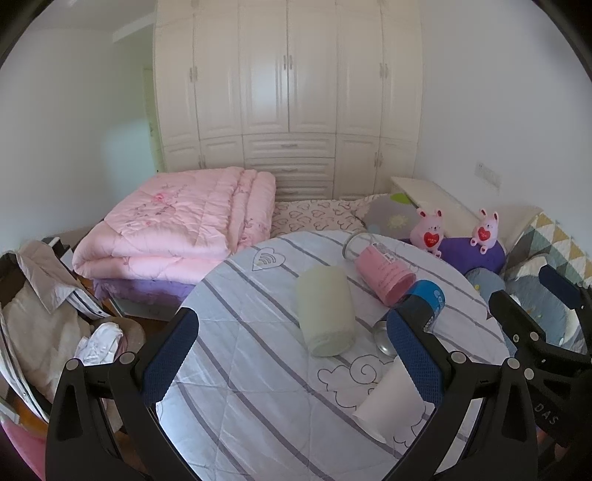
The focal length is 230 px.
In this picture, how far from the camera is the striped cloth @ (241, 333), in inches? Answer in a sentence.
Relative to the camera, the striped cloth @ (241, 333) sits at a depth of 12 in.
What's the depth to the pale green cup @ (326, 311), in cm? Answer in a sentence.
The distance between the lens and the pale green cup @ (326, 311) is 26 cm.
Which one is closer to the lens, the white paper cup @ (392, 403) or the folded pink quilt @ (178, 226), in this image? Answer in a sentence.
From the camera's viewpoint, the closer of the white paper cup @ (392, 403) and the folded pink quilt @ (178, 226) is the white paper cup.
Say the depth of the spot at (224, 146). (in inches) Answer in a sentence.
Relative to the camera, the spot at (224, 146) sits at a depth of 70 in.
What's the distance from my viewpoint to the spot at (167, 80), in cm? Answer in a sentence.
The spot at (167, 80) is at a depth of 138 cm.
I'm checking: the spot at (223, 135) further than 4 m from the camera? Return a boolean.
false
